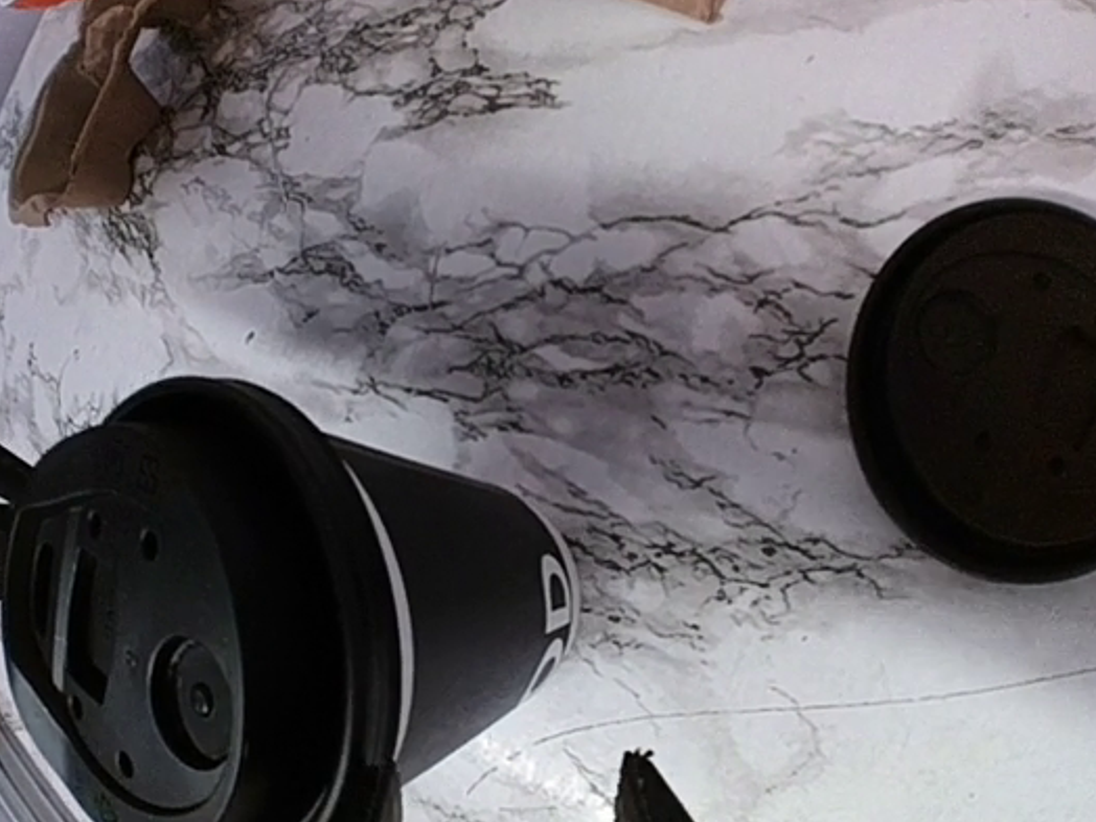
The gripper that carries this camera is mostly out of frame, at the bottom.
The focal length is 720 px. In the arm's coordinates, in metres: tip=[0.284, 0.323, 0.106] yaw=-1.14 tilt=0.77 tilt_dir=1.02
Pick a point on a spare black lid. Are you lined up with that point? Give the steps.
Spare black lid: pixel (1019, 417)
Spot straight below the gripper: (677, 680)
Offset right in the picture ≈ 0.084 m
Offset up in the picture ≈ 0.057 m
Picture right, in the arm's axes = (cos(yaw), sin(yaw)) = (cos(-1.14), sin(-1.14)) = (0.418, -0.909)
Picture up, in the arm's axes = (-sin(yaw), cos(yaw)) = (0.909, 0.418)
Move = offset right × picture right + offset up × picture up = 0.084 × (0.418, -0.909) + 0.057 × (0.909, 0.418) = (0.087, -0.053) m
Target = tip + move = (0.284, 0.323) + (0.087, -0.053) = (0.371, 0.270) m
Length of the move = √(0.087² + (-0.053)²) = 0.102 m
Lined up (within 0.02 m)? 0.102 ≥ 0.02, so no
